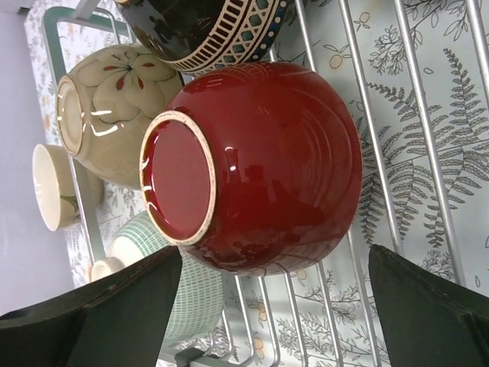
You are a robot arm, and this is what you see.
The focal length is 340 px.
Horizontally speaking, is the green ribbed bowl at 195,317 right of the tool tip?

No

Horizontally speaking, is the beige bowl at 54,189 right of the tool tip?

No

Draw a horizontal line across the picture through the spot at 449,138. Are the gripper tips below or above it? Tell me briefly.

The gripper tips appear below the spot at 449,138 in the picture.

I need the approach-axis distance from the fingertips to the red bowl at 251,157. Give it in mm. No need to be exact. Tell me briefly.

19 millimetres in the pointing direction.

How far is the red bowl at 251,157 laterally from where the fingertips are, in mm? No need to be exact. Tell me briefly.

Approximately 9 millimetres left.

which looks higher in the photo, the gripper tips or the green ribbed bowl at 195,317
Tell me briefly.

The gripper tips are higher in the photo.

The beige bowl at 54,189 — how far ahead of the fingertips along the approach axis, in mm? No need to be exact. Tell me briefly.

The beige bowl at 54,189 is 209 millimetres ahead.

